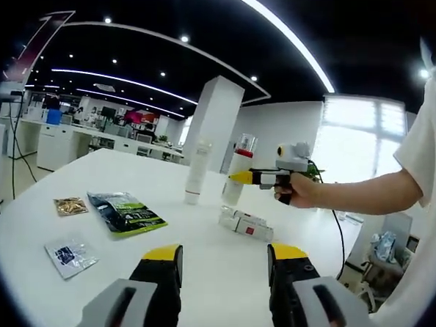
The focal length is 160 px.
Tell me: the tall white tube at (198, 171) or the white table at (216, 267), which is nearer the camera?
The white table is closer.

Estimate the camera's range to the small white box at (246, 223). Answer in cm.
Close to 30.0 cm.

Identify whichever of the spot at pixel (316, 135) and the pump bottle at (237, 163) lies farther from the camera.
I think the spot at pixel (316, 135).

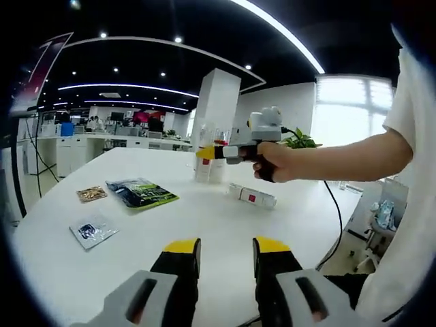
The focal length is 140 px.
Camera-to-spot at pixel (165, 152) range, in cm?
Around 87.6 cm.

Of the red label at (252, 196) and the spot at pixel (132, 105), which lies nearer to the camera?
Going with the red label at (252, 196).

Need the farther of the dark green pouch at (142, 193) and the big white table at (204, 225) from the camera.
The dark green pouch, I'd say.

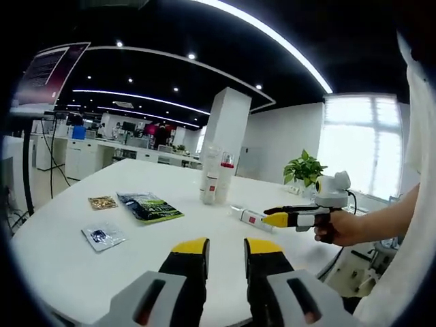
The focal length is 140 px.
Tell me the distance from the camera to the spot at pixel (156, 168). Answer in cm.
It's 79.1 cm away.

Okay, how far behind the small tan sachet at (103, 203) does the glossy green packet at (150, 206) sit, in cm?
Roughly 7.0 cm farther from the camera.

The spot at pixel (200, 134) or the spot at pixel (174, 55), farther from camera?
The spot at pixel (200, 134) is the farther one.

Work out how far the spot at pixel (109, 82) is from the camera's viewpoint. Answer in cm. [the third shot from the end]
I'd estimate 392.2 cm.

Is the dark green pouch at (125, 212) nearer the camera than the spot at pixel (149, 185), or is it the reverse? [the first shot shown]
The dark green pouch at (125, 212) is closer to the camera.

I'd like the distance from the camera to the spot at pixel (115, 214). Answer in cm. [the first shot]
Approximately 20.9 cm.

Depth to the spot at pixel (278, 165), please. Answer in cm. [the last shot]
Roughly 294.0 cm from the viewpoint.

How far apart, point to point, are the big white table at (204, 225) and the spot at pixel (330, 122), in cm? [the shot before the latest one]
About 269.9 cm, straight-line.

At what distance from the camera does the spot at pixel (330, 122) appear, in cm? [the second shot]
Close to 188.9 cm.

